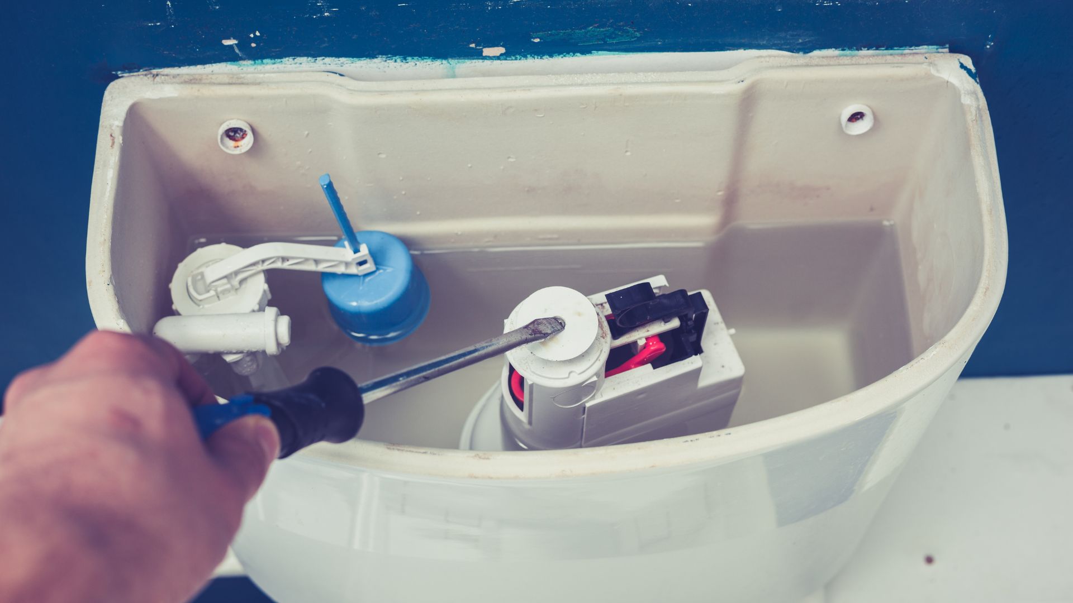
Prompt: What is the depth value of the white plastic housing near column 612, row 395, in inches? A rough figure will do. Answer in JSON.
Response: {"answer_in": 20}

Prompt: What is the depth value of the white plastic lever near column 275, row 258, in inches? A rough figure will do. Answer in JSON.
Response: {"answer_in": 22}

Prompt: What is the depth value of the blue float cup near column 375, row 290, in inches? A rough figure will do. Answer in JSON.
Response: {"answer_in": 23}

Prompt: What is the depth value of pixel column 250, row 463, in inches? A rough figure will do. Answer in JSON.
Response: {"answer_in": 14}

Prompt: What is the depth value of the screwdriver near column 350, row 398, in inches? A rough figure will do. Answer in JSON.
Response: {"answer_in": 16}

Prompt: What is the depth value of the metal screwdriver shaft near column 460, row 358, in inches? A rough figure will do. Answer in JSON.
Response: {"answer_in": 18}

